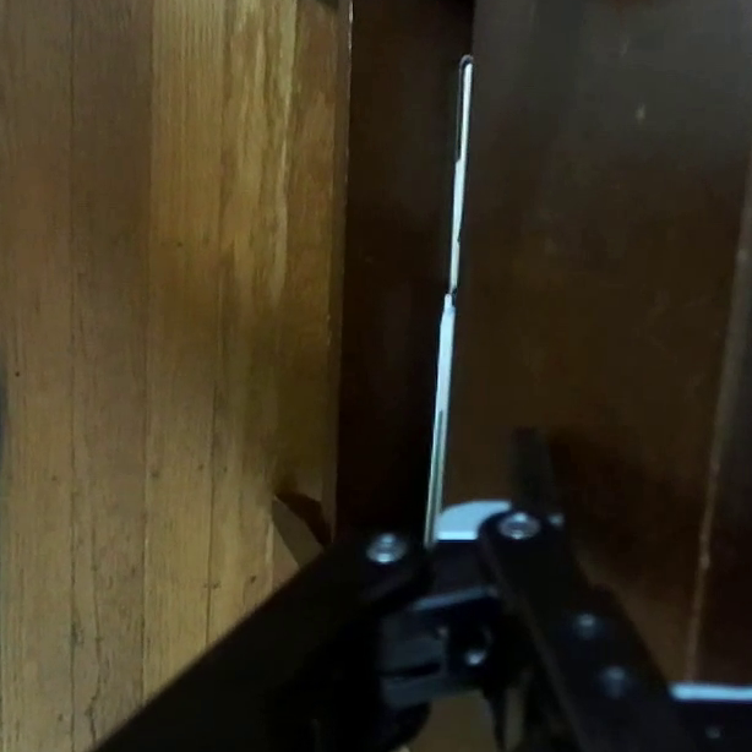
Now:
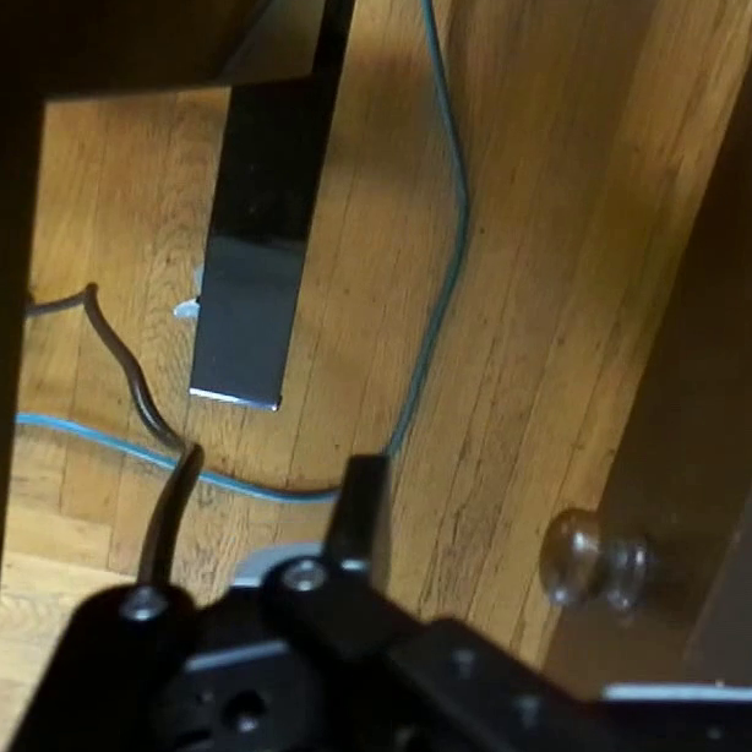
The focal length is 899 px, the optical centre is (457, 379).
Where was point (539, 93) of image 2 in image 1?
[41, 204]
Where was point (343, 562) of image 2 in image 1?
on the gripper
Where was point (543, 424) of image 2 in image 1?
[163, 572]
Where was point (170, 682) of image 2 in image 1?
on the gripper
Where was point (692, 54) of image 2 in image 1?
[210, 132]
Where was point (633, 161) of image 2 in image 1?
[179, 257]
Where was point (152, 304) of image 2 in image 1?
out of view
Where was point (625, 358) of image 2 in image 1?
[236, 472]
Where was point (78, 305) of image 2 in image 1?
out of view
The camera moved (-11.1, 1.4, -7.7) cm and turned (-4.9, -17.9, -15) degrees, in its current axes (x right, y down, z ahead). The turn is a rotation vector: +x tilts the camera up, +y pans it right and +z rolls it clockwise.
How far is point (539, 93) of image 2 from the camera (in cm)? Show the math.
In image 1: (41, 204)
Lens distortion: small
Without the rotation = (41, 204) rotated by (4.9, 17.9, 15) degrees = (403, 79)
Parallax in x = 403 - 539 = -136 px
Pixels from centre = 403 - 457 = -54 px
Depth = (focal length * move right - pixels from centre * move ahead) / parallax = (899 * (-11.1) - (-54) * (-7.7)) / (-136) = (-9978.9 - 415.8) / (-136) = -10394.7 / (-136) = 76.4 cm
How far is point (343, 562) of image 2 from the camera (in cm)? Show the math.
In image 1: it moves with the camera, so can't triangulate
Depth by eye ~ 12.0 cm
